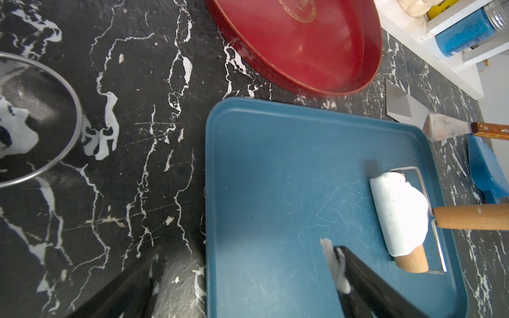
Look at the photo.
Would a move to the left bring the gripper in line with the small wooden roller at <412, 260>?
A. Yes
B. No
B

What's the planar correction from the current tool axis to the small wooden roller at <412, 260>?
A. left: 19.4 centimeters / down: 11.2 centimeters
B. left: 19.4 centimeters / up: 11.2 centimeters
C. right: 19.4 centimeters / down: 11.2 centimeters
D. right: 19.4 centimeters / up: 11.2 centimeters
C

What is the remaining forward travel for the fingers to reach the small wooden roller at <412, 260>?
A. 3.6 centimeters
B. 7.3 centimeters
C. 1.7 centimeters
B

